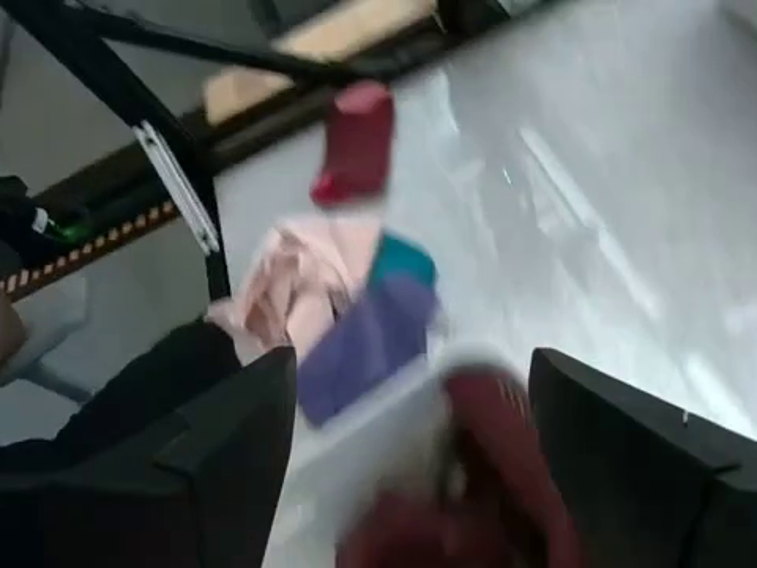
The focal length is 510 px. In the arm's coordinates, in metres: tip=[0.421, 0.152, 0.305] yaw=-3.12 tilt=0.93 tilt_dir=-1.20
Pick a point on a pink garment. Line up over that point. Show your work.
Pink garment: at (303, 283)
Going straight down, the gripper lands at: (566, 499)
Offset right in the picture ~ -0.179 m
Offset up in the picture ~ 0.173 m
Picture right, in the arm's axes = (cos(yaw), sin(yaw)) = (cos(-3.12), sin(-3.12)) = (-1.000, -0.022)
Picture up, in the arm's axes = (-sin(yaw), cos(yaw)) = (0.022, -1.000)
Move = offset right * picture right + offset up * picture up = -0.179 * (-1.000, -0.022) + 0.173 * (0.022, -1.000) = (0.183, -0.169) m
New position = tip + move = (0.421, 0.152) + (0.183, -0.169) = (0.604, -0.017) m
Length of the move = sqrt(0.183**2 + (-0.169)**2) = 0.249 m
Lined up before the move (within 0.02 m)? 0.249 >= 0.02, so no
